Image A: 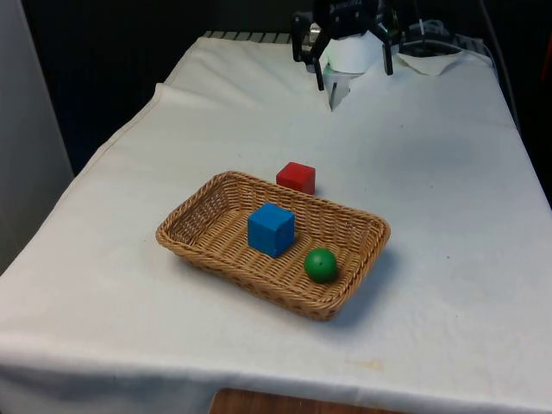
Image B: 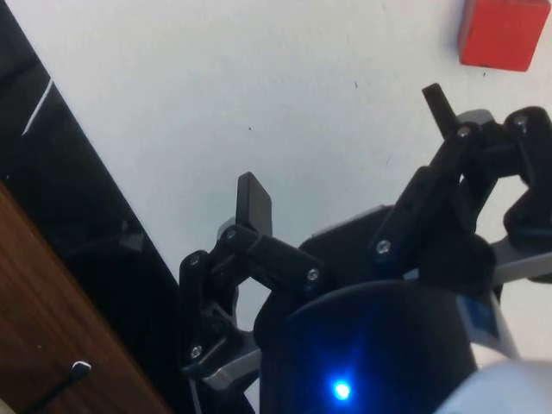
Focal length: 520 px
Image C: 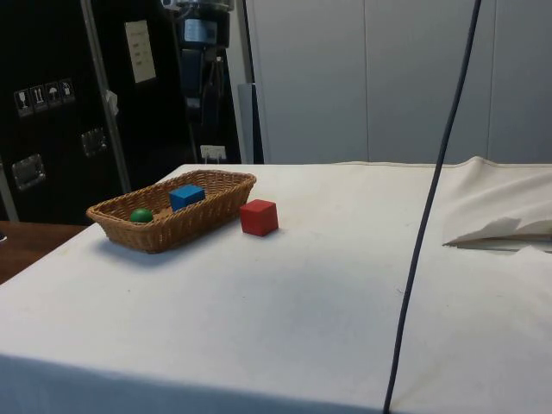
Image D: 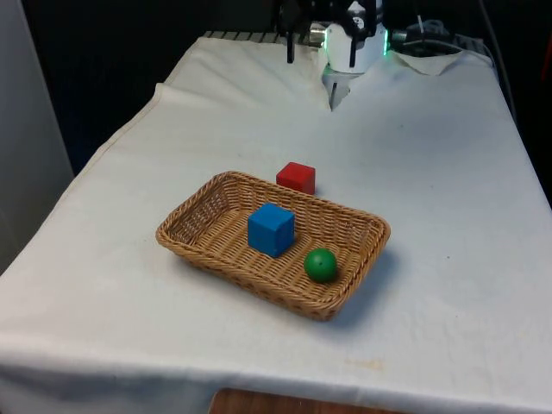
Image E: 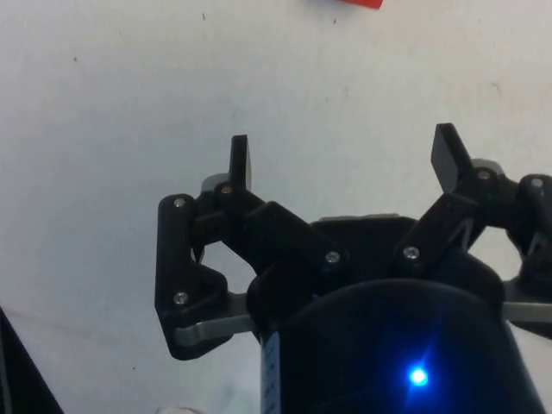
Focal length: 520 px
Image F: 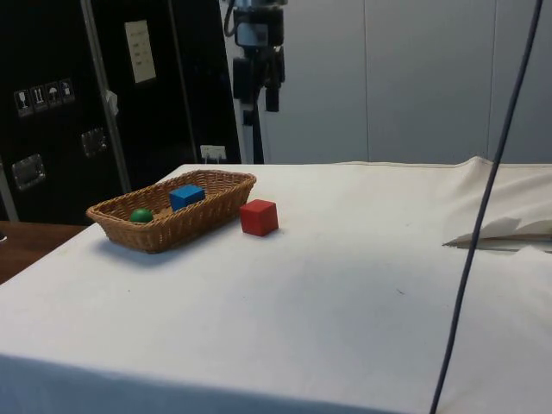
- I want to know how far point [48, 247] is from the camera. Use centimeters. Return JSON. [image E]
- {"estimate_cm": 55.4}
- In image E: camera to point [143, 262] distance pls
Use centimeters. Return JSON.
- {"estimate_cm": 57.1}
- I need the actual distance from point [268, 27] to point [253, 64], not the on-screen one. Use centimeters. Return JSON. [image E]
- {"estimate_cm": 3.2}
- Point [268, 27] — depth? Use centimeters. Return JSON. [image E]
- {"estimate_cm": 42.5}
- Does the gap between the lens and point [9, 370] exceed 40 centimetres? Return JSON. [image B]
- {"estimate": true}
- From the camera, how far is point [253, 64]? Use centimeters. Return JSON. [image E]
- {"estimate_cm": 44.3}
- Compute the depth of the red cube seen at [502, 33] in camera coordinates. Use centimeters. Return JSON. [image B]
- {"estimate_cm": 36.5}
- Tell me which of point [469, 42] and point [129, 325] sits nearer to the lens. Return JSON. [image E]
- {"estimate": "point [469, 42]"}
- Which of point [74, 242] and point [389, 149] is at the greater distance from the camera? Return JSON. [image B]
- {"estimate": "point [74, 242]"}
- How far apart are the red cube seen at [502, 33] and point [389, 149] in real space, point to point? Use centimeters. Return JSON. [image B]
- {"estimate_cm": 15.6}
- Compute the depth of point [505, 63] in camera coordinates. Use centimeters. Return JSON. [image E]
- {"estimate_cm": 44.9}
